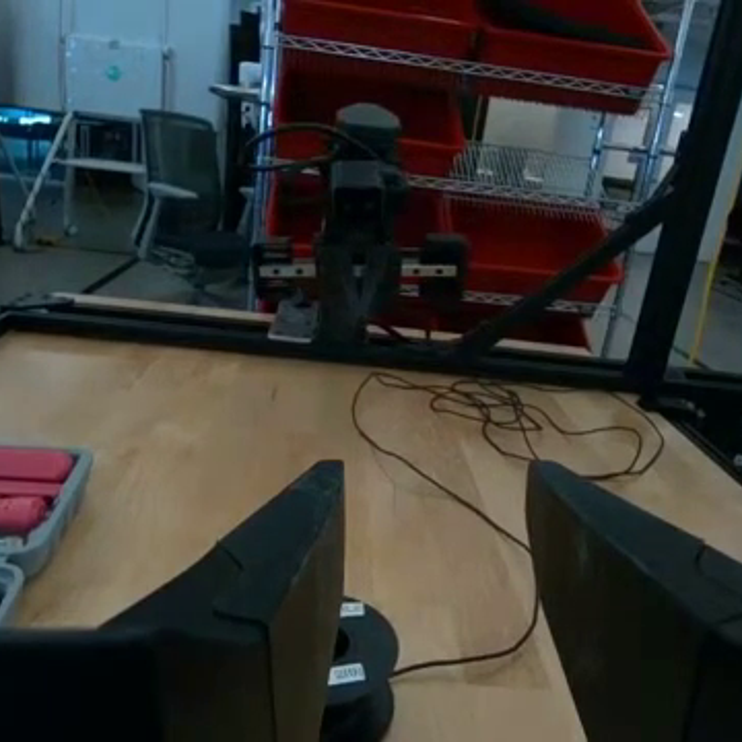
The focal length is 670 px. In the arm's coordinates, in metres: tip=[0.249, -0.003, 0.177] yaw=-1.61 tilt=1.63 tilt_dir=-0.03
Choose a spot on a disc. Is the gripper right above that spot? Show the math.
Disc: pixel (361, 670)
Where the gripper would land: below the image
Offset right in the image: about 0.001 m
Offset up in the image: about 0.134 m
Image right, in the arm's axes = (cos(yaw), sin(yaw)) = (cos(-1.61), sin(-1.61)) = (-0.039, -0.999)
Image up, in the arm's axes = (-sin(yaw), cos(yaw)) = (0.999, -0.039)
Move = offset right * image right + offset up * image up = 0.001 * (-0.039, -0.999) + 0.134 * (0.999, -0.039) = (0.134, -0.006) m
Target = tip + move = (0.249, -0.003) + (0.134, -0.006) = (0.383, -0.009) m
Distance to move = sqrt(0.134^2 + (-0.006)^2) = 0.134 m
Lined up (within 0.02 m)? 0.134 >= 0.02, so no
